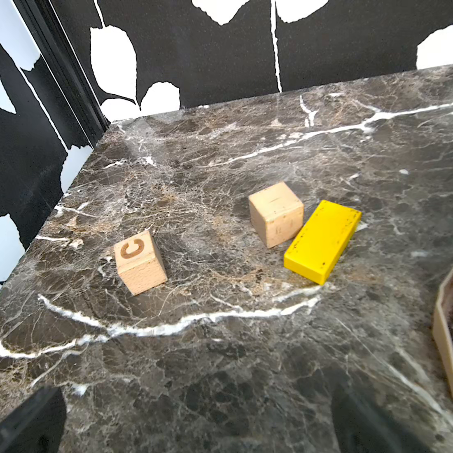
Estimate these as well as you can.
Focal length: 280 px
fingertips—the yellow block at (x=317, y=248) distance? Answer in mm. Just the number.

128

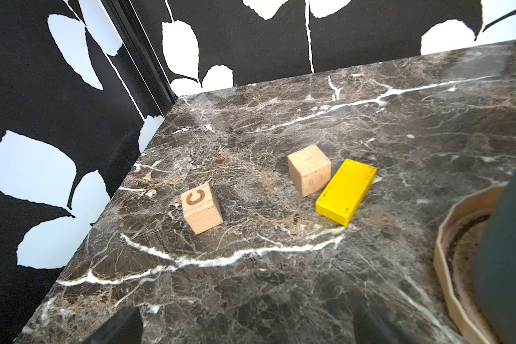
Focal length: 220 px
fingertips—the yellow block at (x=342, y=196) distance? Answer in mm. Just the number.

129

